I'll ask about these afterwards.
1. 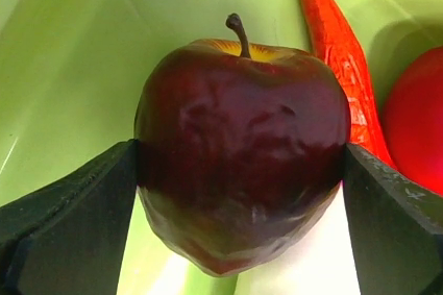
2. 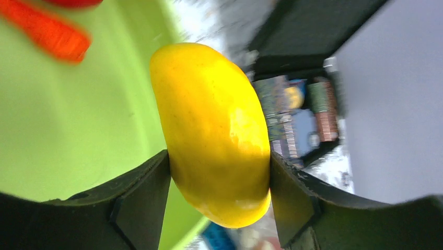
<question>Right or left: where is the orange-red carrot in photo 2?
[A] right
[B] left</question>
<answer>[B]</answer>
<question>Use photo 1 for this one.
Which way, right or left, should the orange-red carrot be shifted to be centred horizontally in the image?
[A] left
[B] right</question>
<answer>[A]</answer>
